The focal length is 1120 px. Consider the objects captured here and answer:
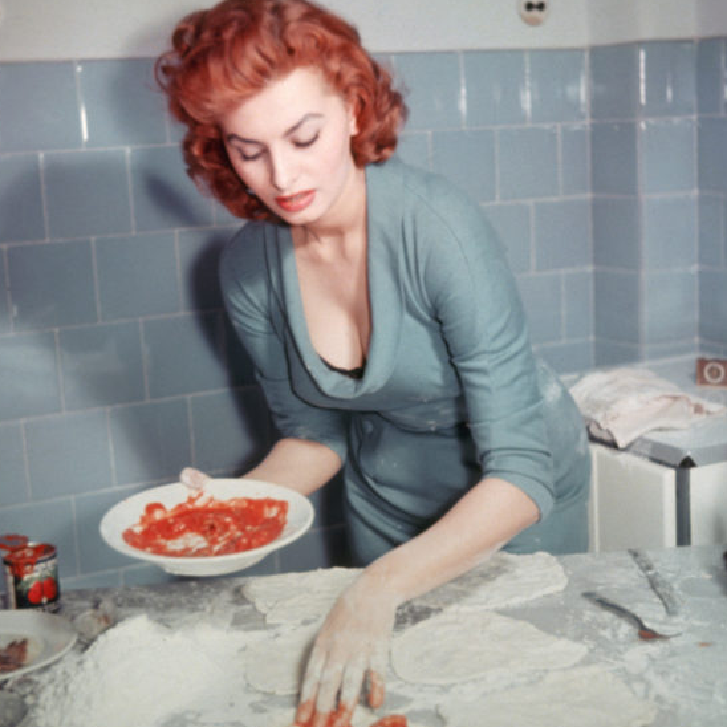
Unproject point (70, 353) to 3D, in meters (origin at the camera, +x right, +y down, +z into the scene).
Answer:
(-0.62, -0.02, 2.37)

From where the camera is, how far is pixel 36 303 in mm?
2324

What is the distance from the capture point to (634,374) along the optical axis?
2.47 meters

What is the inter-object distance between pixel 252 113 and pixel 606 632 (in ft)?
2.54

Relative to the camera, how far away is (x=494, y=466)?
1515 mm

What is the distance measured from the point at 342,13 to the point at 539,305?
85 cm

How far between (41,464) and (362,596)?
1.25 meters

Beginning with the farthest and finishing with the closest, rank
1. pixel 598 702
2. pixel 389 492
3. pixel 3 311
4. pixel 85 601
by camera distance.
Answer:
1. pixel 3 311
2. pixel 389 492
3. pixel 85 601
4. pixel 598 702

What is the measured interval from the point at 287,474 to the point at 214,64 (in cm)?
67

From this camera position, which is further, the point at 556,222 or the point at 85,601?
the point at 556,222

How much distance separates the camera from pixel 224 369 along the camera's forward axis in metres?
2.52

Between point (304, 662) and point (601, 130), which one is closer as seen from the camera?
point (304, 662)

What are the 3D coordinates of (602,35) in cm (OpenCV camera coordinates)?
(57, -79, 265)

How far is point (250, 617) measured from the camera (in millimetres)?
1421

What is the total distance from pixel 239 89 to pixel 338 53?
156 millimetres

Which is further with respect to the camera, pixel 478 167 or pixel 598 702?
pixel 478 167

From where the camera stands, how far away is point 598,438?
2297 mm

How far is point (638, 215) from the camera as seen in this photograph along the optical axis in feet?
8.72

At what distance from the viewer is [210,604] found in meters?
1.46

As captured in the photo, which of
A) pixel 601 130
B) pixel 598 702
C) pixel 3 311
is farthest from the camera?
pixel 601 130

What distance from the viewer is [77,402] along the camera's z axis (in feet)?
7.87

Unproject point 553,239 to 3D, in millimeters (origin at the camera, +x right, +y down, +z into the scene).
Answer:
(472, -308, 2759)

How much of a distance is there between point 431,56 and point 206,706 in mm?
1762
